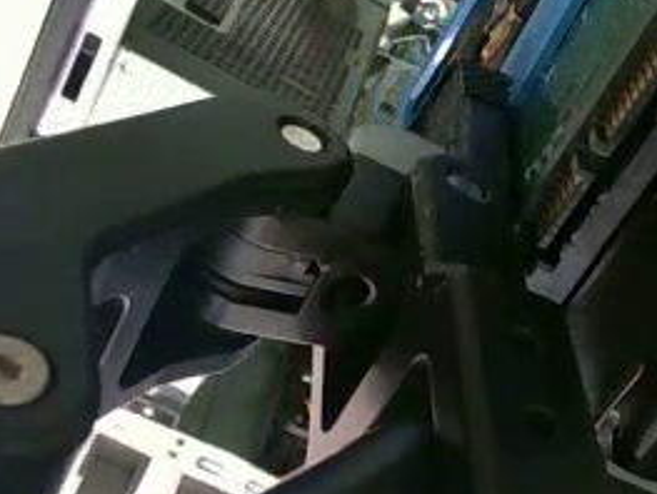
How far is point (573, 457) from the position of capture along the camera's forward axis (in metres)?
0.077

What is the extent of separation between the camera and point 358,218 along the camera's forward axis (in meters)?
0.116

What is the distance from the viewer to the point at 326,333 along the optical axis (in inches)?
4.40

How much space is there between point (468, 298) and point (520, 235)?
0.089ft

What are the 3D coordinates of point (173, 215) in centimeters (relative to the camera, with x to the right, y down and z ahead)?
(-1.4, -0.3, 9.3)

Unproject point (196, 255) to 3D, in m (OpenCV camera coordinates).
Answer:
(-0.013, 0.001, 0.106)

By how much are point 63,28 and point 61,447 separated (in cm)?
27.4

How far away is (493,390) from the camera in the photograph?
0.265ft

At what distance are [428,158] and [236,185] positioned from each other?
30mm

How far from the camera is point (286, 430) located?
1.388 ft

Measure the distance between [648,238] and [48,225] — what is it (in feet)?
0.231

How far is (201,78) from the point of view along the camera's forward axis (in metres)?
0.345

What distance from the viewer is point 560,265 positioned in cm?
12.3

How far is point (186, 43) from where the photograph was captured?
0.356m

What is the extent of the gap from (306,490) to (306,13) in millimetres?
366

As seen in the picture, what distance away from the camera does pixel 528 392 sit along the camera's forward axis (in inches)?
3.23

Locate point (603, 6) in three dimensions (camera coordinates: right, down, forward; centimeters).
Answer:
(3.7, -3.3, 13.0)

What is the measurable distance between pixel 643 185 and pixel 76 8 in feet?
0.795
